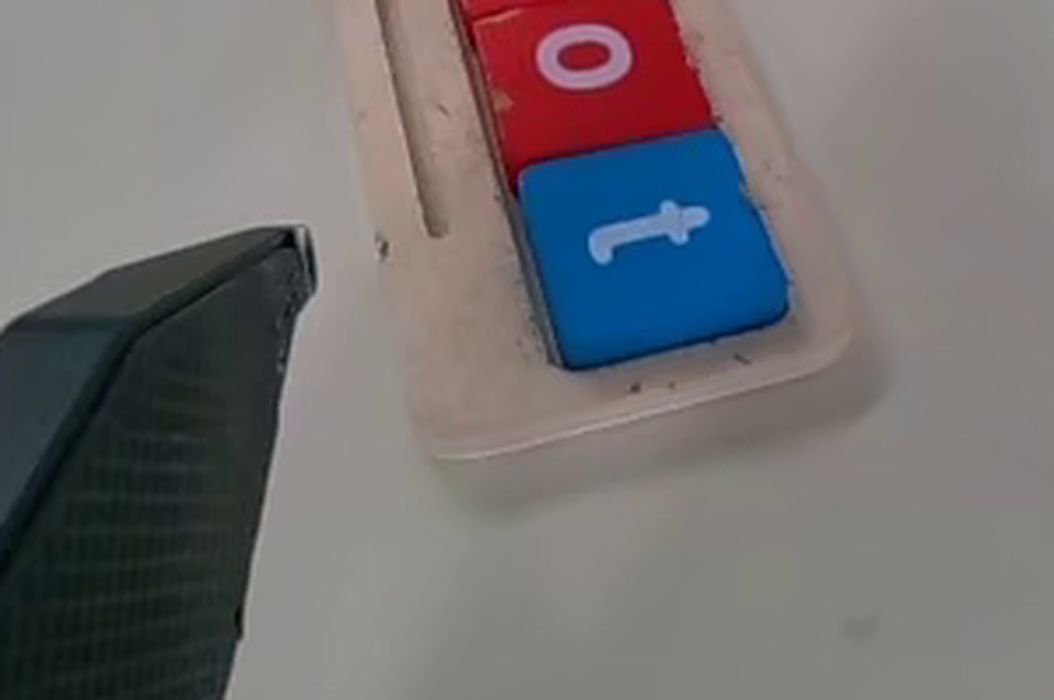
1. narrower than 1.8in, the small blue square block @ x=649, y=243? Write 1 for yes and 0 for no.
1
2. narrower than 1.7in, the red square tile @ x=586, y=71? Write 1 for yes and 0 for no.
1
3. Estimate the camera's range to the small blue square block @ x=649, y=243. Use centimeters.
approx. 19cm
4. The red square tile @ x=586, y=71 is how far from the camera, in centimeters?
approx. 21cm
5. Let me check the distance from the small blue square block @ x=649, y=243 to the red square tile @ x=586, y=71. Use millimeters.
approx. 33mm
